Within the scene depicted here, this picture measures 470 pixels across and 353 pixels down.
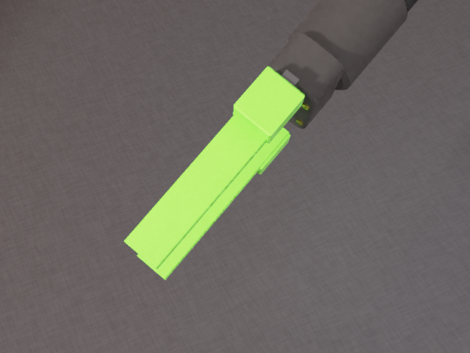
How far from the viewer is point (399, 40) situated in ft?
3.425

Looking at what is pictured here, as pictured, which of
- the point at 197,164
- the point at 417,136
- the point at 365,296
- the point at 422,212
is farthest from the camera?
the point at 417,136

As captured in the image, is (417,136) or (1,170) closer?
(1,170)

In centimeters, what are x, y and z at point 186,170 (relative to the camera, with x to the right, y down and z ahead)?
(-2.6, -0.3, 43.7)

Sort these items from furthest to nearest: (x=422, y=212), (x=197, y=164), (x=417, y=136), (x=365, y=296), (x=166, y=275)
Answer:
(x=417, y=136) → (x=422, y=212) → (x=365, y=296) → (x=166, y=275) → (x=197, y=164)

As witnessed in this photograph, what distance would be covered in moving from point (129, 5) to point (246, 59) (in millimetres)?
184

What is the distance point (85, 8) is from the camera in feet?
3.461

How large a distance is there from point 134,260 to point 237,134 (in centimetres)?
39.4

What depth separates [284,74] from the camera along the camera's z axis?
44.1 centimetres

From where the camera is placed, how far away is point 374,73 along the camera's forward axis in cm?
100.1

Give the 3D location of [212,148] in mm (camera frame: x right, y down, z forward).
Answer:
(-12, -15, 440)

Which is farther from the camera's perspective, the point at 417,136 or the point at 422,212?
the point at 417,136

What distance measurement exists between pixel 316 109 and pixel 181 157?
1.382 feet

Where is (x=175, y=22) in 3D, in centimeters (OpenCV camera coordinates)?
(-7.9, -20.3, 104.5)

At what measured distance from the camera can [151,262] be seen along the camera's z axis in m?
0.426

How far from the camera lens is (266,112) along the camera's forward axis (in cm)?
43.3

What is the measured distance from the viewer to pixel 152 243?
428 mm

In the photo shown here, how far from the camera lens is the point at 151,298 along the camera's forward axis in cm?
77.9

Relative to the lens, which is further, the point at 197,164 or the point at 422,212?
the point at 422,212

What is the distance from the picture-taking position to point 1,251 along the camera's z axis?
2.644 ft

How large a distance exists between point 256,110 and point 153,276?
0.398 m

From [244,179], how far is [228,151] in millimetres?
74

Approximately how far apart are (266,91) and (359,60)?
0.077 metres
